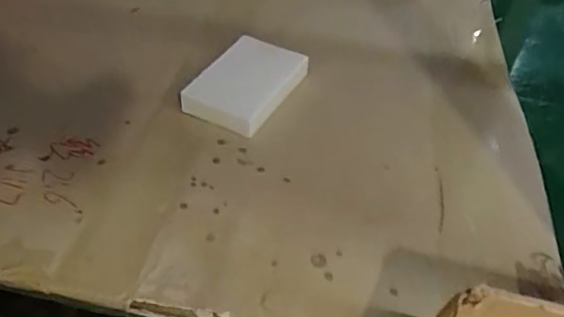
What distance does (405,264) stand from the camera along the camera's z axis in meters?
0.38

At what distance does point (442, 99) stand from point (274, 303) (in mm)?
281

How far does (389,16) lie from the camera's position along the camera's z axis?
678mm

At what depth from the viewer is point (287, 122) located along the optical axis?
1.587 ft

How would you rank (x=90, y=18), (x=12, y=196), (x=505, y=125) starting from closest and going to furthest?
(x=12, y=196) < (x=505, y=125) < (x=90, y=18)

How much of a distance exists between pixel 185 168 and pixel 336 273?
15.3 cm

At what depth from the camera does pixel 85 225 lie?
0.39 meters

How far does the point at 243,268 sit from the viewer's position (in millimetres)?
366

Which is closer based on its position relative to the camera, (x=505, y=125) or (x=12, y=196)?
(x=12, y=196)

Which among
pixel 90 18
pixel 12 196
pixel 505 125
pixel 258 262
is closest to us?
pixel 258 262

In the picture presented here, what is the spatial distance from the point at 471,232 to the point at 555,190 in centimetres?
10.4

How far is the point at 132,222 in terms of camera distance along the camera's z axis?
1.311 feet

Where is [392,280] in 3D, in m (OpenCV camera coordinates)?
(0.074, 0.082, 0.365)

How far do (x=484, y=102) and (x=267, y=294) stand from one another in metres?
0.29

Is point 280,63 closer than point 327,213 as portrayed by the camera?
No

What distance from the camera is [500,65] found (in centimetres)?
55.9

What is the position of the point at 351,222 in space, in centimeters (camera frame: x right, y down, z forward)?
(5.1, 4.6, 39.6)

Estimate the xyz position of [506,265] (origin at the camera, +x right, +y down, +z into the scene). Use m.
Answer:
(0.156, 0.074, 0.380)

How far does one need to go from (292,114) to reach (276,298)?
19.2 centimetres

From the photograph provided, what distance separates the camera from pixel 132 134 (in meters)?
0.47

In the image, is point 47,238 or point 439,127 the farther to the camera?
point 439,127

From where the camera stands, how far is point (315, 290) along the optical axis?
356 millimetres

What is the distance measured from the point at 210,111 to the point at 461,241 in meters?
0.24
